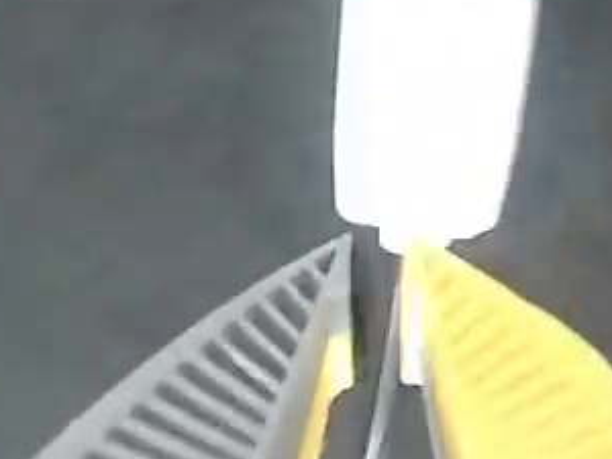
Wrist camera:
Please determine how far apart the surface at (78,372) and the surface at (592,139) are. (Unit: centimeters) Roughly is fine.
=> 12 cm
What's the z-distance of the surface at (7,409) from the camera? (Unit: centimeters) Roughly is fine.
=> 21 cm
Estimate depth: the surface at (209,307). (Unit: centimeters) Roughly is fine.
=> 19 cm
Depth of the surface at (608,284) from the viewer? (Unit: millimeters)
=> 179 mm
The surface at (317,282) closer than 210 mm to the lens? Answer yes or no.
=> yes
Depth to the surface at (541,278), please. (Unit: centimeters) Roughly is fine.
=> 18 cm
